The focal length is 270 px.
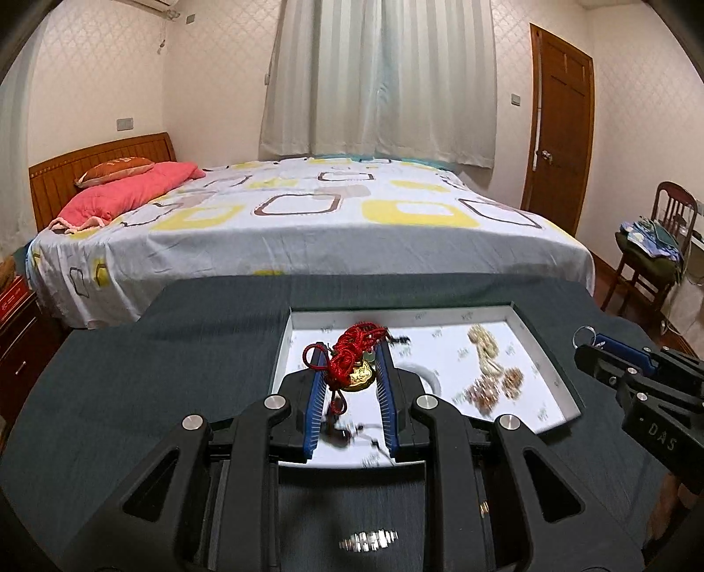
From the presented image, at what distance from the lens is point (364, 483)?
0.610ft

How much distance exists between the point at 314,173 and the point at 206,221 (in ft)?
2.281

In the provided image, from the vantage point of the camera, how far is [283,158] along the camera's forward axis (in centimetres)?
170.3

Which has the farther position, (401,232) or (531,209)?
(531,209)

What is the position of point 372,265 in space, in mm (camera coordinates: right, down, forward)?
(40, -37, 529)

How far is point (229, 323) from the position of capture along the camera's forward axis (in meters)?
0.375

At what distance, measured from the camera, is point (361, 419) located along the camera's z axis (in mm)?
245

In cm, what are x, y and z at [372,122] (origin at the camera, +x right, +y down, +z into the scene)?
(12.8, -106.1, 155.6)

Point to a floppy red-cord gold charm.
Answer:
(359, 373)

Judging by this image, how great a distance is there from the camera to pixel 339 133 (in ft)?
5.226

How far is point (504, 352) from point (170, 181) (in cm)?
148.9

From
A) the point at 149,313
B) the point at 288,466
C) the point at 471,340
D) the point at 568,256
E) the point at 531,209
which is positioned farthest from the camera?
the point at 531,209

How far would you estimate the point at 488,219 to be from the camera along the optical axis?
59.1 centimetres

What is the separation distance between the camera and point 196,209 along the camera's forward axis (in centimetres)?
70.0

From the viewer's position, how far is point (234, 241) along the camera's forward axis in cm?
52.6

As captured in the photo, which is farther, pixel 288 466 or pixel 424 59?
pixel 424 59

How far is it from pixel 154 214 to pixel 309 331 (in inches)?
29.10
